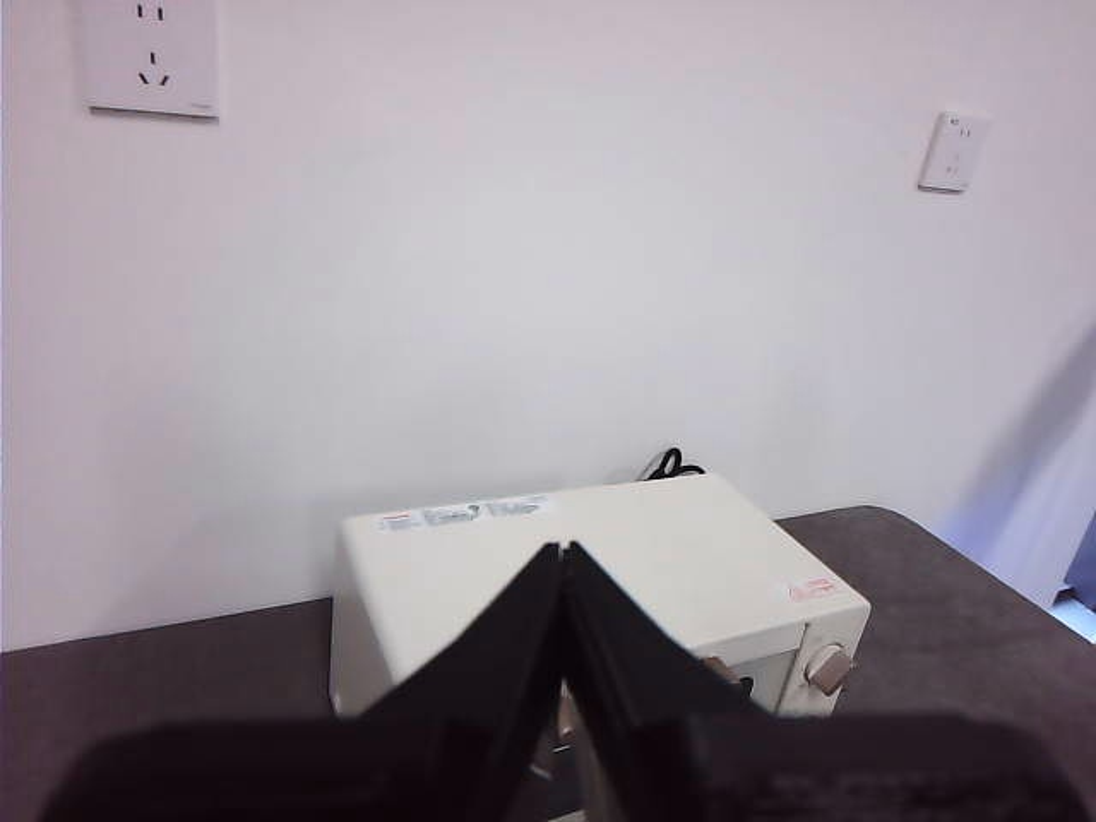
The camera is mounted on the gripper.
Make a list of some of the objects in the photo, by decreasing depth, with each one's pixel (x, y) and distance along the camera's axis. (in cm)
white wall socket: [958, 139], 94.0 cm
white wall socket: [137, 55], 55.3 cm

